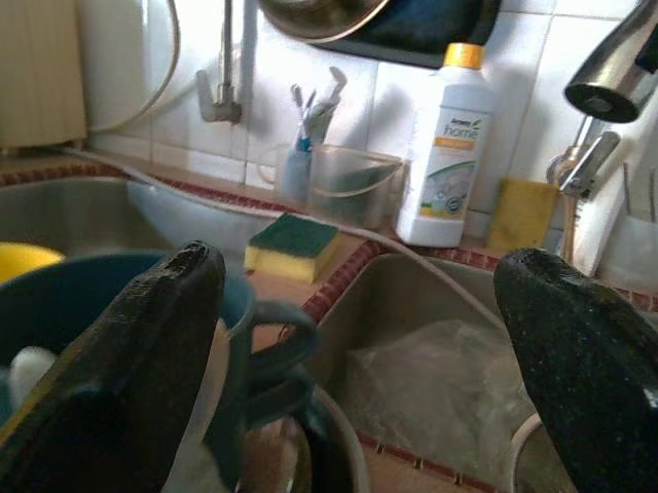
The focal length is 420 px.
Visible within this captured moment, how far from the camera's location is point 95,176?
0.641m

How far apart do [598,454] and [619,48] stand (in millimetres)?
299

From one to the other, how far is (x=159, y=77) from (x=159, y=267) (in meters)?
0.685

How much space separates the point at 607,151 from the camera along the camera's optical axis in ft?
1.346

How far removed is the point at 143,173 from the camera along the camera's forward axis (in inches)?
25.19

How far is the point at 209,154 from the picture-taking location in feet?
2.220

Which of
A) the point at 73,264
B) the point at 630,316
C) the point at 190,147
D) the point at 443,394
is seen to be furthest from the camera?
the point at 190,147

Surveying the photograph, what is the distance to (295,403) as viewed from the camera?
17.3cm

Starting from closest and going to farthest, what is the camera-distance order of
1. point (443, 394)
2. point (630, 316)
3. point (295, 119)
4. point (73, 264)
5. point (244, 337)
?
1. point (630, 316)
2. point (244, 337)
3. point (73, 264)
4. point (443, 394)
5. point (295, 119)

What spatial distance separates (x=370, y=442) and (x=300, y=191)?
1.303 ft

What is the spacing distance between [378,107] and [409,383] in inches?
13.89

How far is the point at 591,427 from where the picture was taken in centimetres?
6.8

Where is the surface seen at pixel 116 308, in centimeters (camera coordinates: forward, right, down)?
(6.8, -3.5, 1.1)

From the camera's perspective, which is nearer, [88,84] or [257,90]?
[257,90]

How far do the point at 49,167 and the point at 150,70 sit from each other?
0.709 feet

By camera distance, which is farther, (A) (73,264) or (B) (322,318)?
(B) (322,318)

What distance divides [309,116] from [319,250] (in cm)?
21.1

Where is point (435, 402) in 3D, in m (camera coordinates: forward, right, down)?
(0.416, 0.108, 0.162)

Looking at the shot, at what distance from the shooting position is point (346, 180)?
47.8 centimetres

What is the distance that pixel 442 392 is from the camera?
42.3 cm

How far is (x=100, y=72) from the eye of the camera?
2.300ft

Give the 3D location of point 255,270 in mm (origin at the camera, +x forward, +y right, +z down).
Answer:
(380, -66, 27)

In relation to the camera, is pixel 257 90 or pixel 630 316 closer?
pixel 630 316
